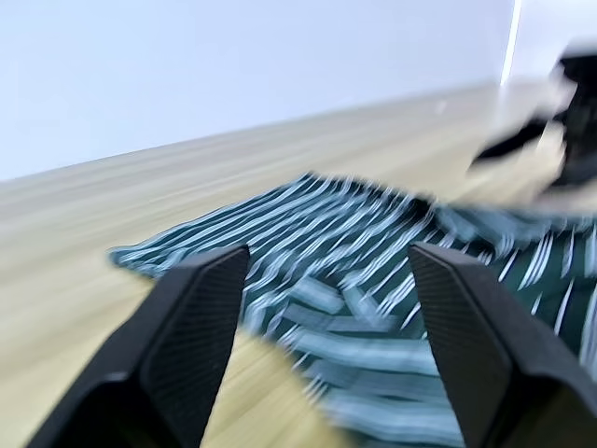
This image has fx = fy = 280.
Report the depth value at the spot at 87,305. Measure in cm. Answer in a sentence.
The estimated depth of the spot at 87,305 from the camera is 24.2 cm.
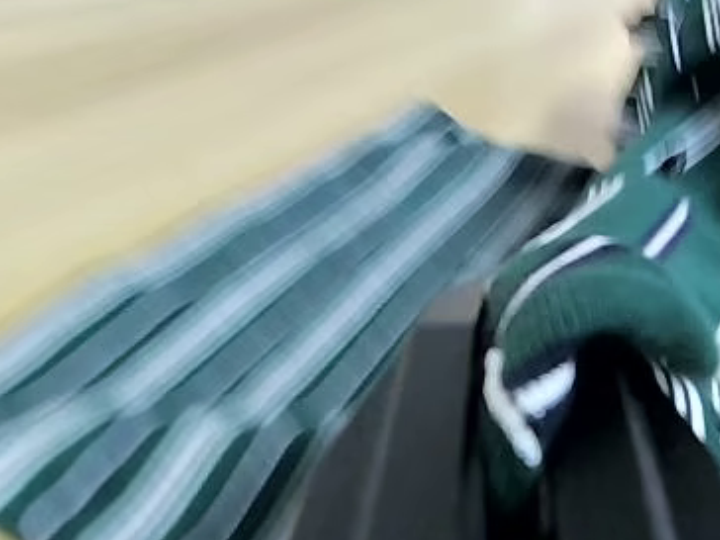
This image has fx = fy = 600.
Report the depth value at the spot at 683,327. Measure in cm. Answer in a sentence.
The estimated depth of the spot at 683,327 from the camera is 6.2 cm.
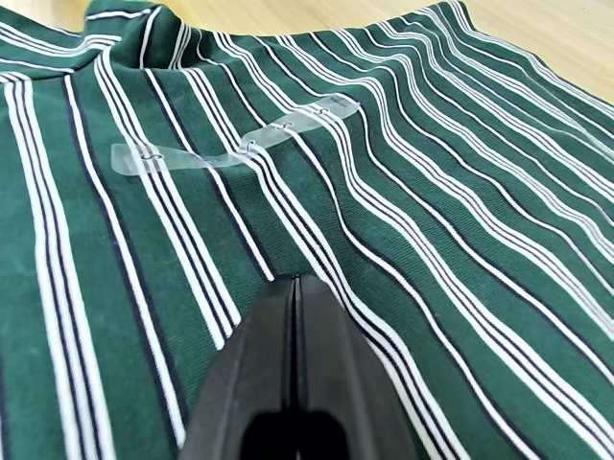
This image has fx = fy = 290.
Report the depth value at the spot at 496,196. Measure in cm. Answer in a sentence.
The estimated depth of the spot at 496,196 from the camera is 13.7 cm.
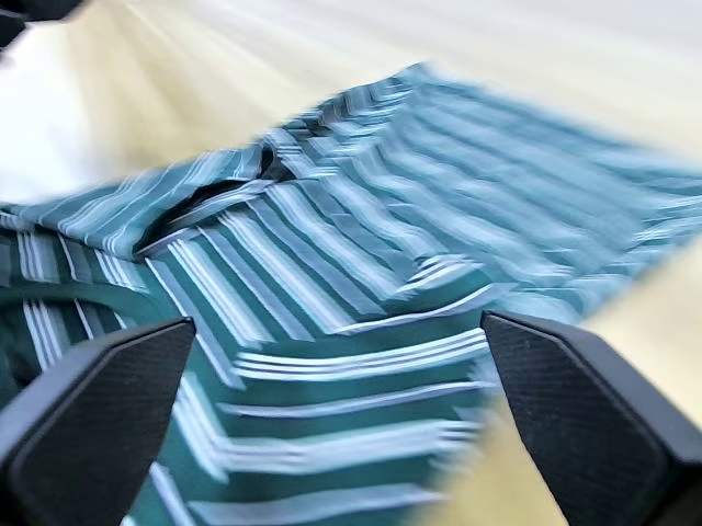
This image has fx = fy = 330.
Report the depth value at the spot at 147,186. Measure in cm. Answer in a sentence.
The estimated depth of the spot at 147,186 from the camera is 24.9 cm.
